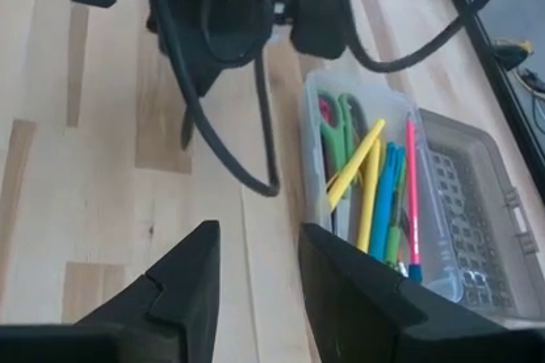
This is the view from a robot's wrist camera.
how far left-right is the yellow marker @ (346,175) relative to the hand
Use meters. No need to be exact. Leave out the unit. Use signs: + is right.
0.10

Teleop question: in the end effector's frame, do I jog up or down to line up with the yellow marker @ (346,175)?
down

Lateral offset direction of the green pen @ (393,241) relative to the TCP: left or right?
right

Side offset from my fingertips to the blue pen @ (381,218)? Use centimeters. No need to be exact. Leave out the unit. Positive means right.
13

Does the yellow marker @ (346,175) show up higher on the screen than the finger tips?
yes

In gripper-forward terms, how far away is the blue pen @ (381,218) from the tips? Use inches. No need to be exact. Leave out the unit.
10

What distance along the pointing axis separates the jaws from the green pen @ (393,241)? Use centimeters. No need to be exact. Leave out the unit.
23

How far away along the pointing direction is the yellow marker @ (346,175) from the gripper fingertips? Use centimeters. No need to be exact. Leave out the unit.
25

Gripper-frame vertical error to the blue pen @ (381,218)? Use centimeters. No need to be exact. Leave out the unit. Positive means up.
-12

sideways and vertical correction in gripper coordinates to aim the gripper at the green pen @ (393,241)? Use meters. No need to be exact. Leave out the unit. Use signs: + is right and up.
0.14, -0.14

